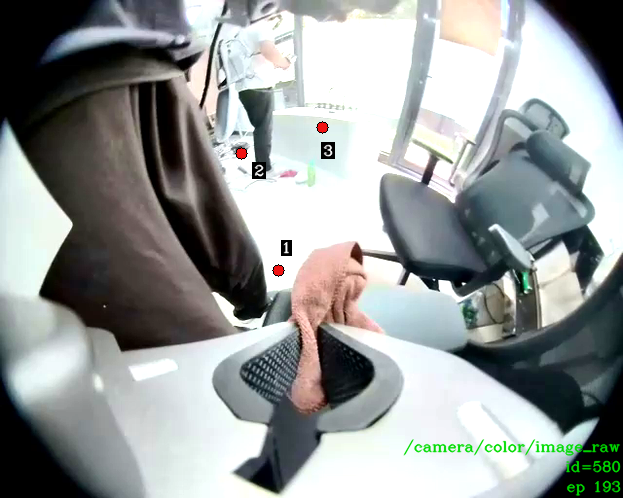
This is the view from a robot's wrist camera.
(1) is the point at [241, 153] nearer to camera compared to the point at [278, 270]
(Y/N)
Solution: N
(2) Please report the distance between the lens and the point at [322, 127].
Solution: ~1159 mm
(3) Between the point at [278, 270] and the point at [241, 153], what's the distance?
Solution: ~2302 mm
